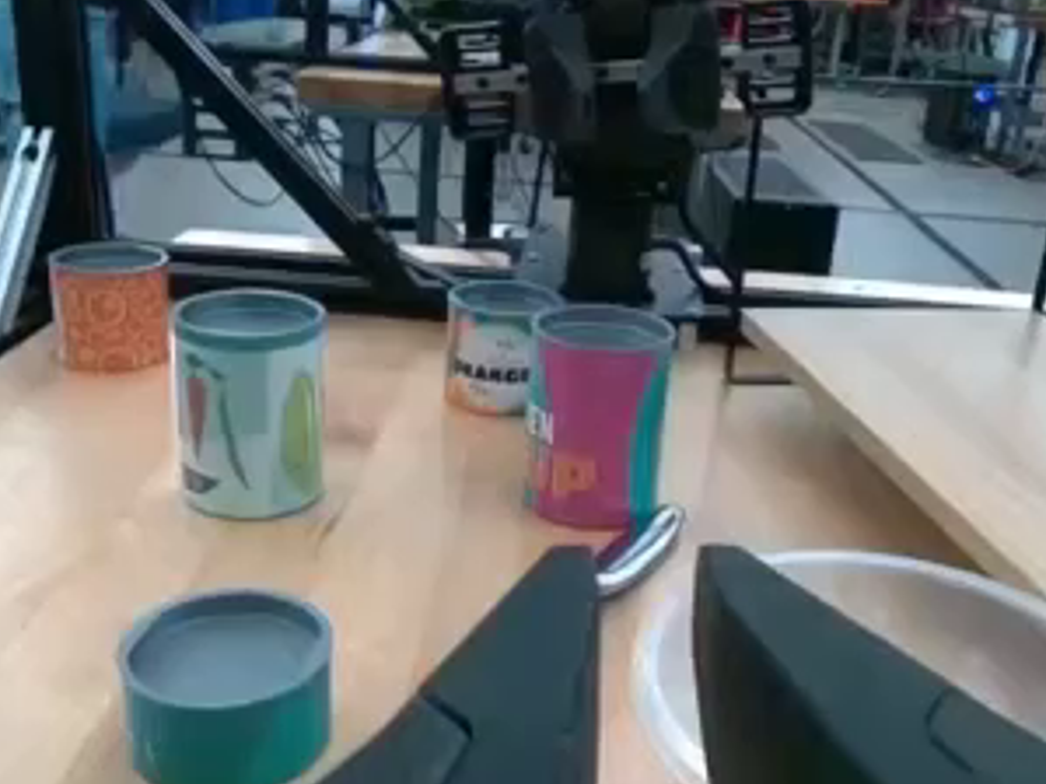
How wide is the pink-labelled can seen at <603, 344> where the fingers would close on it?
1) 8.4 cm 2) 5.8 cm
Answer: 2
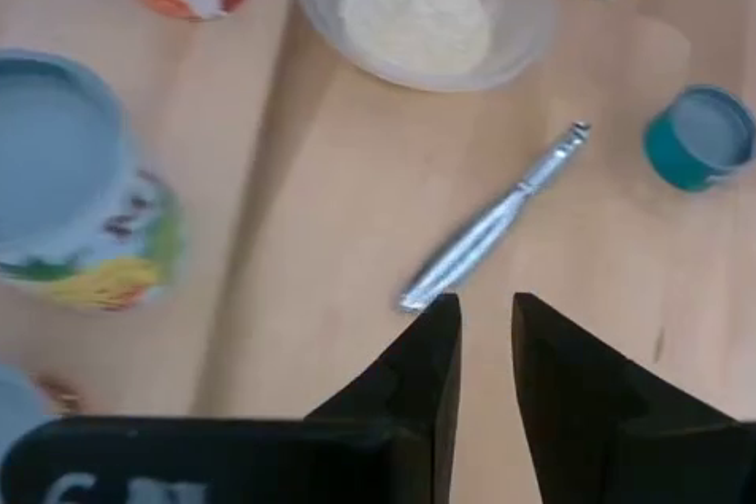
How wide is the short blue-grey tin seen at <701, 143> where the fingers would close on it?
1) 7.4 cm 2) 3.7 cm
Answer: 1
